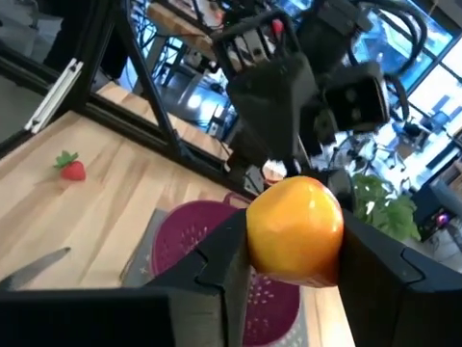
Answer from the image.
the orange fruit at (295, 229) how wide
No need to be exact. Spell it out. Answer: Three centimetres
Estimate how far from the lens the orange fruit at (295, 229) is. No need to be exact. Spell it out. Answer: Nine centimetres
